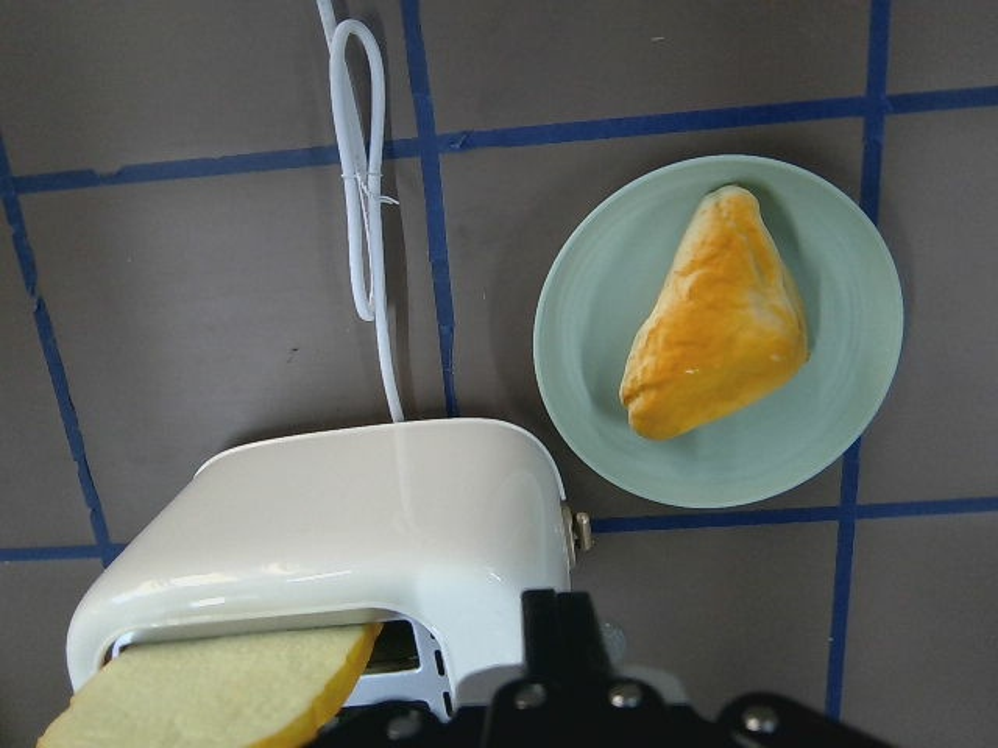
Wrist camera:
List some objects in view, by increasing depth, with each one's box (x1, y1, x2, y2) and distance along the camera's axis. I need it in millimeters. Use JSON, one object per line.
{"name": "bread slice", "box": [37, 625, 379, 748], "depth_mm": 265}
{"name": "white toaster", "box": [67, 418, 574, 717], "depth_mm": 316}
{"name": "bread slice", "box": [619, 185, 809, 439], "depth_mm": 367}
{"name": "light green plate", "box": [533, 156, 903, 508], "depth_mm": 404}

